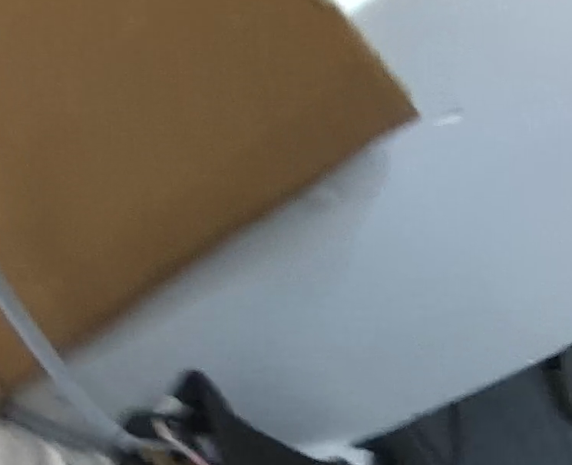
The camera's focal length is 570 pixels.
Q1. Estimate depth: the point at (312, 85).
A. 4.0 centimeters
B. 15.3 centimeters
C. 7.8 centimeters
D. 30.0 centimeters
A1. B. 15.3 centimeters

Q2. Estimate depth: the point at (211, 310).
A. 46.5 centimeters
B. 11.7 centimeters
C. 92.7 centimeters
D. 23.3 centimeters
A2. D. 23.3 centimeters

Q3. Estimate depth: the point at (489, 170).
A. 34.1 centimeters
B. 21.0 centimeters
A3. B. 21.0 centimeters

Q4. Estimate depth: the point at (487, 462).
A. 114.0 centimeters
B. 58.1 centimeters
A4. B. 58.1 centimeters

